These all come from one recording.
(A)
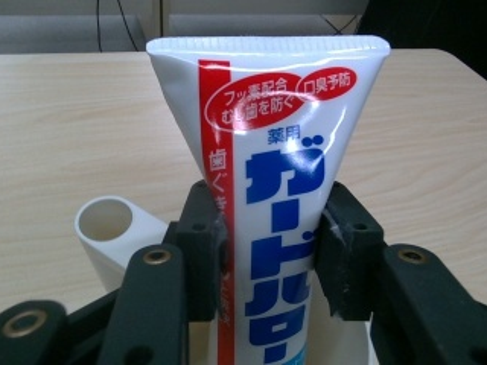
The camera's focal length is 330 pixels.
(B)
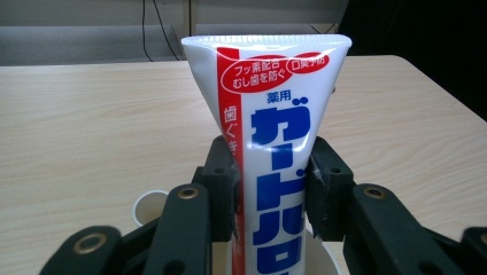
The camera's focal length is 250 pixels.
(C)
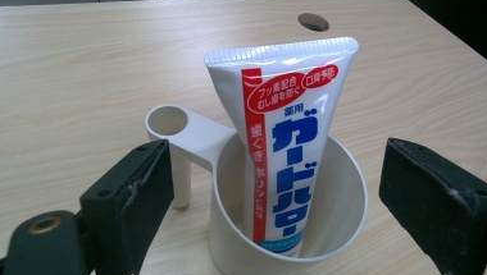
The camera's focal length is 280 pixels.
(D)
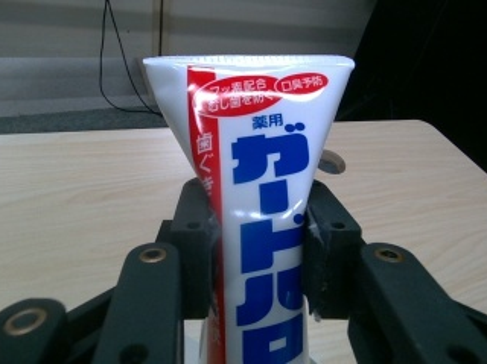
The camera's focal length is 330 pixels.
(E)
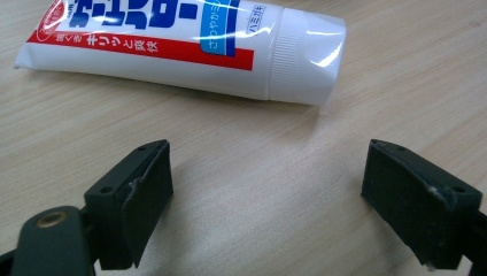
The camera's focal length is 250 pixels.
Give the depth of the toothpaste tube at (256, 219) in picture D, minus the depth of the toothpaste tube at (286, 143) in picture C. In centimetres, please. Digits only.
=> -3.3
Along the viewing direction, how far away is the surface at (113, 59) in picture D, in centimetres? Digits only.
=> 128.2
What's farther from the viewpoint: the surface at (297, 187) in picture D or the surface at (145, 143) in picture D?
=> surface at (145, 143) in picture D
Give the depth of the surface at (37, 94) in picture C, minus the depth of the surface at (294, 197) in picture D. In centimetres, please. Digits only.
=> 17.4
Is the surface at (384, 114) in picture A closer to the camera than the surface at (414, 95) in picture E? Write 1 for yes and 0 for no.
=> 0
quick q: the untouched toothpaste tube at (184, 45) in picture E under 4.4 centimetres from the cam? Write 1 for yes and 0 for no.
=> 0
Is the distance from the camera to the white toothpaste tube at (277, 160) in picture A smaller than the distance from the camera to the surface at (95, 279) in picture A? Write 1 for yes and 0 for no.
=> 1
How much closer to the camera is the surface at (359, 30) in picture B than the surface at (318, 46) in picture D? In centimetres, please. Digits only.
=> 30.0
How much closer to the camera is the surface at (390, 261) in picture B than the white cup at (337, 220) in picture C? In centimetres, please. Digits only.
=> 10.0
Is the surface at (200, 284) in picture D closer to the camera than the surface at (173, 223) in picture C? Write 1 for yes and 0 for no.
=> 1
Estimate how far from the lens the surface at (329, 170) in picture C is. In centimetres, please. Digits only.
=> 15.7
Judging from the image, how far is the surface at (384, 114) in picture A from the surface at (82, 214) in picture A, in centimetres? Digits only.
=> 34.9
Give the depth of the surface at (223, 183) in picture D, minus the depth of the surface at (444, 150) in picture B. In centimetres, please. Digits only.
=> -26.4
